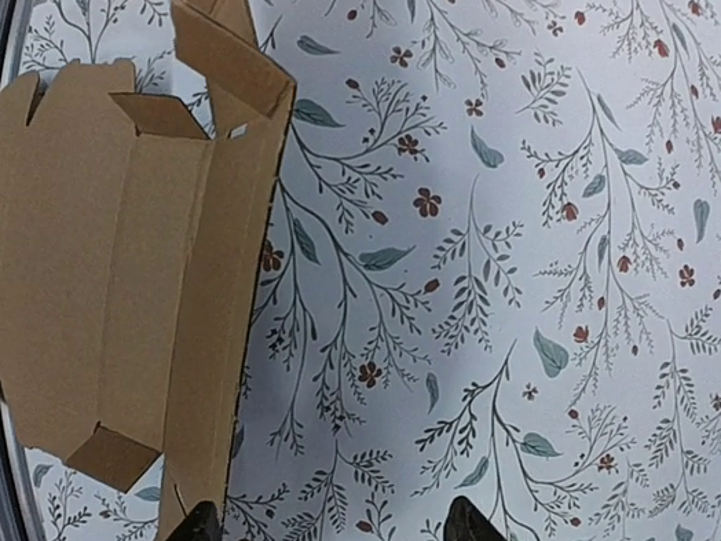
The lateral move that lines the hand up with the cardboard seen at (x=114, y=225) is twelve centimetres left.
To point right at the cardboard, the image-frame shift for the gripper is up.
The along-axis distance from the fingertips to the cardboard works out to eighteen centimetres.
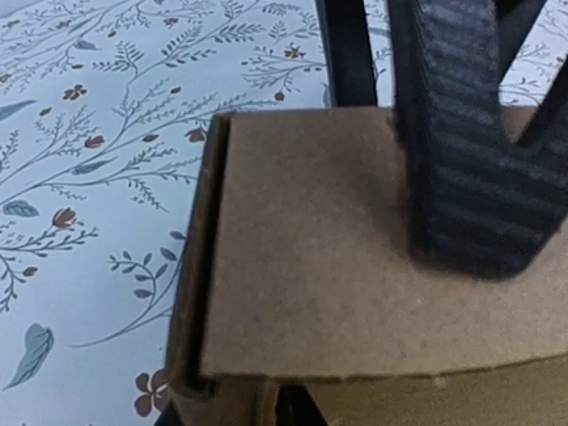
The lateral move that lines the hand up with the cardboard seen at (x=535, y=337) is four centimetres right.
To point right at the cardboard, the image-frame shift for the gripper is up.
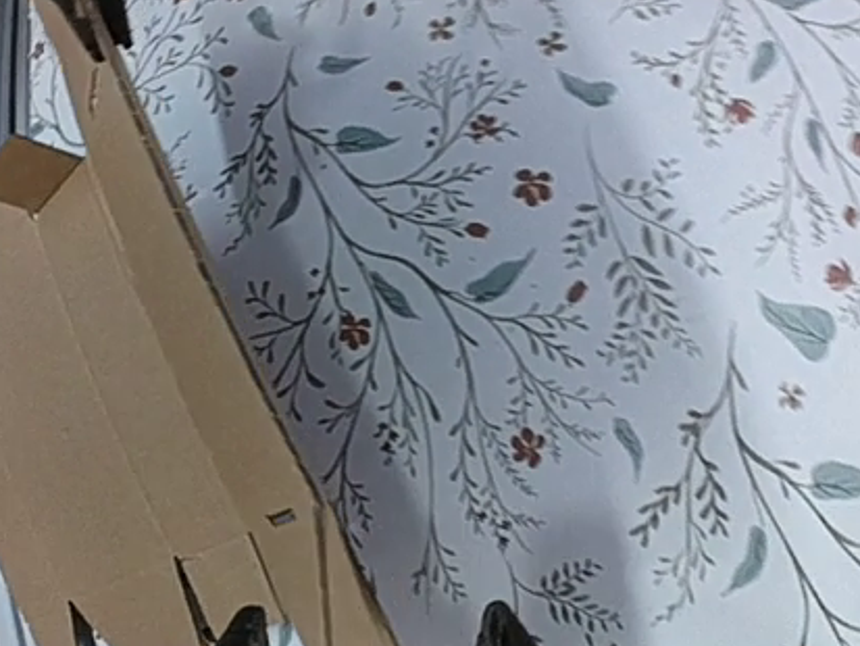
The lateral move that lines the hand up with the cardboard seen at (x=140, y=490) is ten centimetres left.
To point right at the sheet seen at (x=584, y=105), the image-frame shift for the gripper is up.
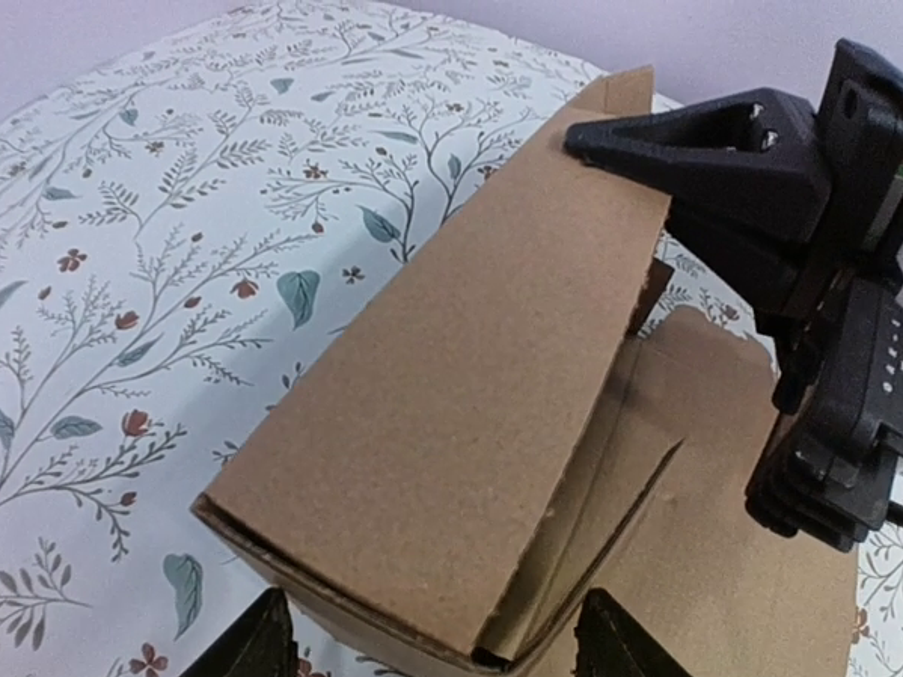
The lateral move that lines the hand up with the sheet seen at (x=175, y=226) is thirteen centimetres left.
To point right at the box seen at (x=457, y=445), the image-frame shift for the gripper is up.
